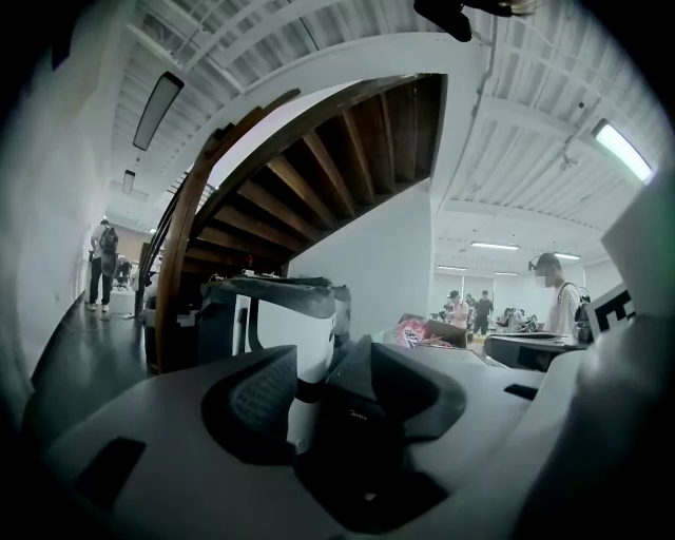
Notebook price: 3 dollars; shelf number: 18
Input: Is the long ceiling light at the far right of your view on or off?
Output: On
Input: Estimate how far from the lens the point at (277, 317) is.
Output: 0.612 m
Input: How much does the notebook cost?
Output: The notebook costs 3 dollars.
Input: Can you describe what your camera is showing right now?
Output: A wide fisheye view of a bright indoor space with a dark wooden staircase, a white and black piece of equipment beneath it, black gripper fingers in front, and several people in the background.
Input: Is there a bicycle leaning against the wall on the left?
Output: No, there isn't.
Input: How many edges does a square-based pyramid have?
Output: Eight edges
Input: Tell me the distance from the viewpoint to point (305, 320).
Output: 0.628 m
